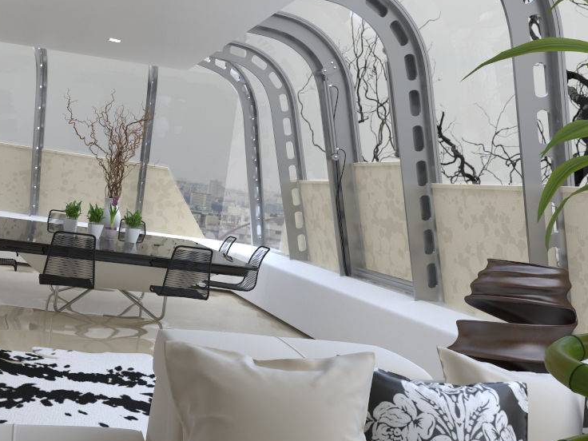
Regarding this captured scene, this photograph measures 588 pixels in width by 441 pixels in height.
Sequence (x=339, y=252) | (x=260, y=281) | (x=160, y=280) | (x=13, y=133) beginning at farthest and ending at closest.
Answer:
1. (x=13, y=133)
2. (x=260, y=281)
3. (x=339, y=252)
4. (x=160, y=280)

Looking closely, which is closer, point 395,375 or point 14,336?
point 395,375

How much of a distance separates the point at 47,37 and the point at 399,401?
726 centimetres

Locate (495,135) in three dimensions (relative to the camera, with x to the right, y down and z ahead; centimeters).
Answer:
(147, -62, 529)

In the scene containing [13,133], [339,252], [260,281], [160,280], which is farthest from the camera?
[13,133]

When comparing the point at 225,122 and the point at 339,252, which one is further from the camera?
the point at 225,122

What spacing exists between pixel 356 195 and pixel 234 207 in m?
3.63

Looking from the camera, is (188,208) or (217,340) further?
(188,208)

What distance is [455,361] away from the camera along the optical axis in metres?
2.30

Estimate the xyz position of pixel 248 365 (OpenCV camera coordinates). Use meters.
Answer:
(-0.12, 0.39, 1.91)

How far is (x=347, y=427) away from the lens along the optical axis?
6.04ft

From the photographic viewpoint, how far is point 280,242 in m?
10.3

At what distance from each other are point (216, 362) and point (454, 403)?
0.68m

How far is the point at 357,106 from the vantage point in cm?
729

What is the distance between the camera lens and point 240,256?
1012 cm

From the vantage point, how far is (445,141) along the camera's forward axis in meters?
5.91

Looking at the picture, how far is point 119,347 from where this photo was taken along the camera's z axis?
5852 millimetres

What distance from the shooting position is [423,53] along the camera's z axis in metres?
5.96

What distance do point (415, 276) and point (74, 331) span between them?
3024mm

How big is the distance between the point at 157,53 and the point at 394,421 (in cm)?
682

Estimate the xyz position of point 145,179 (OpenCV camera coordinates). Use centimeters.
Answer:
(-220, -61, 1046)

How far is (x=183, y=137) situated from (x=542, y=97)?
21.7 feet

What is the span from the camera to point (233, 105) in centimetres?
1029
